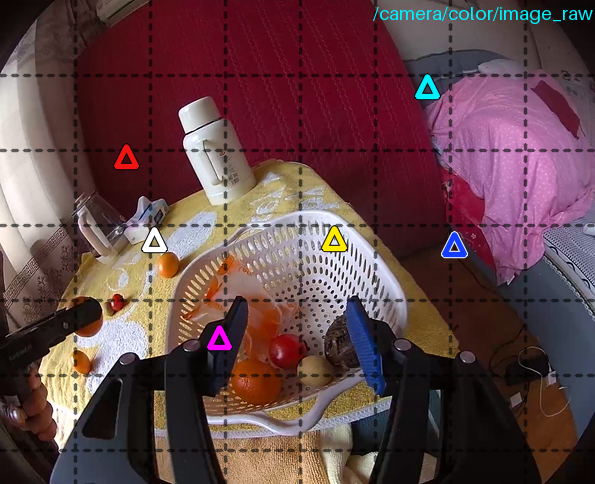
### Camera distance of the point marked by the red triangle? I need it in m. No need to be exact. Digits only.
0.89

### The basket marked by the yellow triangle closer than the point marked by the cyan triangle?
yes

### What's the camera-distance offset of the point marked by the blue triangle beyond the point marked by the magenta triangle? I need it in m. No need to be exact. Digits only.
0.95

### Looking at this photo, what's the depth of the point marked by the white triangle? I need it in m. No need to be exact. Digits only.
0.49

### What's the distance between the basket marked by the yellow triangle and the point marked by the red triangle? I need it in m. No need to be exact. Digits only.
1.23

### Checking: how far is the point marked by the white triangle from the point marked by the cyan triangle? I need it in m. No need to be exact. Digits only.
1.55

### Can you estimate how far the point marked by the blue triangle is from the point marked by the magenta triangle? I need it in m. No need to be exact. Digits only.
1.32

